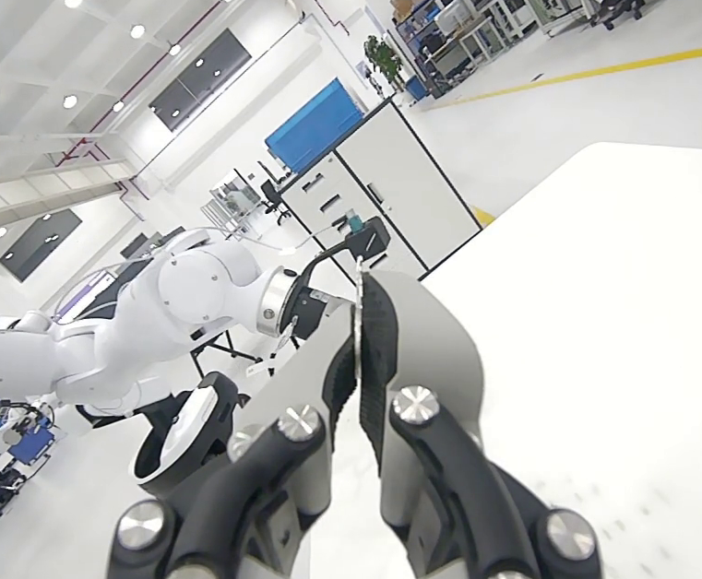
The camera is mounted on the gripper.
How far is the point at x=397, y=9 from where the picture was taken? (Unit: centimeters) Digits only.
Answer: 517.9
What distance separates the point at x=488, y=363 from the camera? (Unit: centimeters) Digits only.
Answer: 46.9
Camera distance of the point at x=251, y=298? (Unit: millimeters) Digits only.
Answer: 438
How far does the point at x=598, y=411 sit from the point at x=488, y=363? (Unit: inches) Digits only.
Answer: 5.6
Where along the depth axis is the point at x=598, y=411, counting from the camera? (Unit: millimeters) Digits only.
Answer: 334
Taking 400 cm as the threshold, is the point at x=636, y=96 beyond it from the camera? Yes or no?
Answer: no
